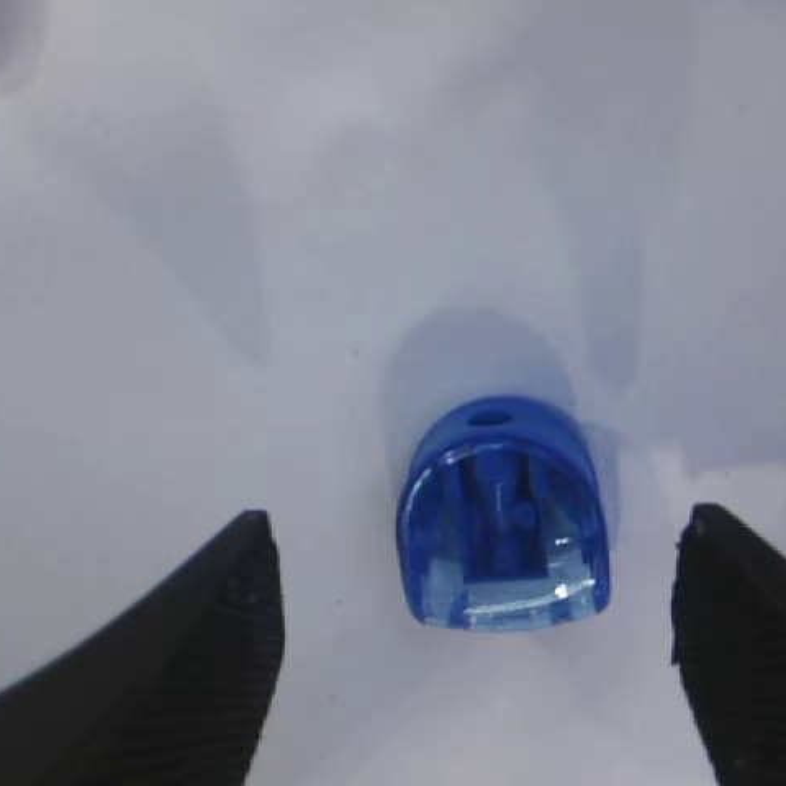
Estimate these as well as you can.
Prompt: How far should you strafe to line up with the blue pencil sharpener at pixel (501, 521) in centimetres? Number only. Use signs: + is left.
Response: -0.5

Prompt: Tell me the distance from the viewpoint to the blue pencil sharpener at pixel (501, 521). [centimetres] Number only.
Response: 13.6

